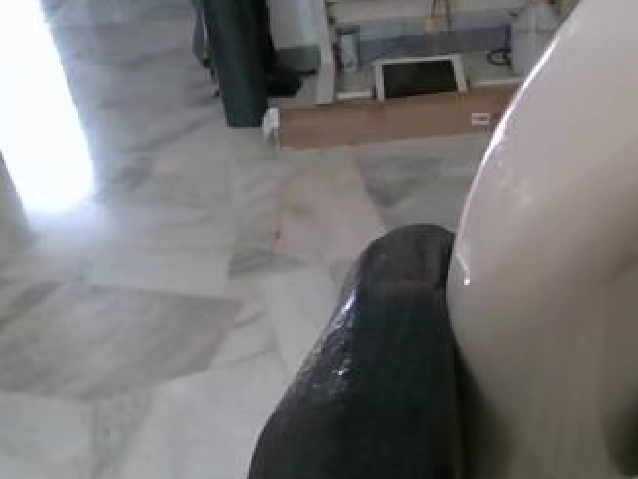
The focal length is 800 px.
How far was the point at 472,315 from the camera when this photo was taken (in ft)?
0.221

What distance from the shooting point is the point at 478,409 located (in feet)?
0.242

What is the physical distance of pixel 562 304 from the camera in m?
0.061

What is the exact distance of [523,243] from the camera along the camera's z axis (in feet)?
0.199

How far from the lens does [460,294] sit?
0.225ft

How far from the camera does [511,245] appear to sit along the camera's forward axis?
2.42 inches

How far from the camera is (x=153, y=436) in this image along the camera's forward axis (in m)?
1.220

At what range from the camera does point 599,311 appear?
6.2cm

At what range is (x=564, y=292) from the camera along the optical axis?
61 millimetres
